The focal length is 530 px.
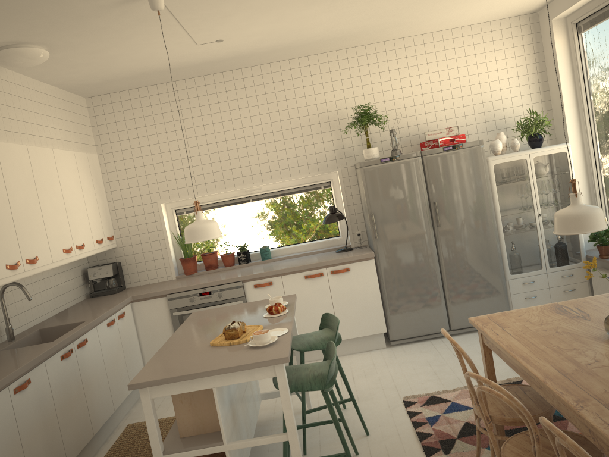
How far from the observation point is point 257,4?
354 centimetres

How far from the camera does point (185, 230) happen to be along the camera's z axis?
3.10 metres

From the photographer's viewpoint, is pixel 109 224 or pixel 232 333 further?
pixel 109 224

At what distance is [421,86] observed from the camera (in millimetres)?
5257

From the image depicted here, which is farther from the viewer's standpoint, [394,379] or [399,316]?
[399,316]

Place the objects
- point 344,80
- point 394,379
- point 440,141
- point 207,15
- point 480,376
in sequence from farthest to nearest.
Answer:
point 344,80, point 440,141, point 394,379, point 207,15, point 480,376

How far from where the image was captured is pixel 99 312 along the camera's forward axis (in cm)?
432

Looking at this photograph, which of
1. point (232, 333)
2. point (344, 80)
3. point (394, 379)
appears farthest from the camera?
point (344, 80)

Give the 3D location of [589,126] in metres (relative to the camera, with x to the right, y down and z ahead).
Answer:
(2.68, -0.92, 4.95)

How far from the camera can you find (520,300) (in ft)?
16.3

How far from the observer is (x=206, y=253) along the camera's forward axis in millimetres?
5544

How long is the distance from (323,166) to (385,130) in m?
0.71

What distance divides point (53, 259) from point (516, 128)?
4415mm

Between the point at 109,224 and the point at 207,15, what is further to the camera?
the point at 109,224

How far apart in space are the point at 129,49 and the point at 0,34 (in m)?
0.94

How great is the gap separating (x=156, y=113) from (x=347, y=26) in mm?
2110

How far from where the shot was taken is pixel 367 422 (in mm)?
3567

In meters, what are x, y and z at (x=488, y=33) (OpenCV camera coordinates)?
(1.82, -1.89, 5.21)

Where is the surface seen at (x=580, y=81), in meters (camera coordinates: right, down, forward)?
(2.58, -1.33, 4.93)

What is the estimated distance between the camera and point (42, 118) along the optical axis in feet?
14.2

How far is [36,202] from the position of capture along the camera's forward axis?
3.99 metres

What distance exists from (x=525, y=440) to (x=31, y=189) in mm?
3635

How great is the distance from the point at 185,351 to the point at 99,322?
1498 mm
